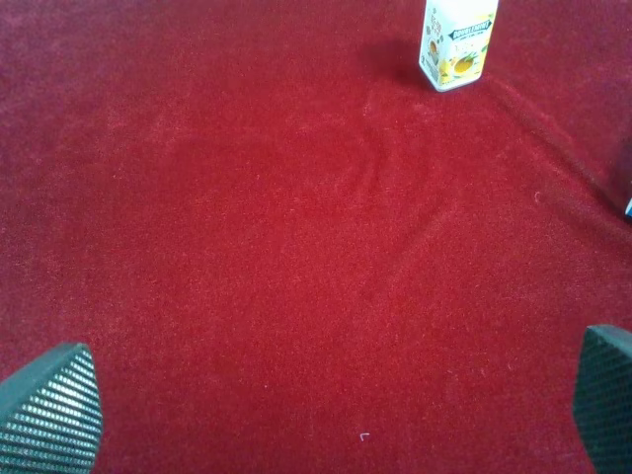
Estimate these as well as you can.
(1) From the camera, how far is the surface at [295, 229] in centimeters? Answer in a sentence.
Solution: From where the picture was taken, the surface at [295, 229] is about 43.7cm away.
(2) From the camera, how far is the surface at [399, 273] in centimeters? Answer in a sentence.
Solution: From where the picture was taken, the surface at [399, 273] is about 41.6cm away.
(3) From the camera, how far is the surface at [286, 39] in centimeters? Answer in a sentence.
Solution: From where the picture was taken, the surface at [286, 39] is about 55.4cm away.
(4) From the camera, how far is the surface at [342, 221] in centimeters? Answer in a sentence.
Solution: From where the picture was taken, the surface at [342, 221] is about 44.0cm away.
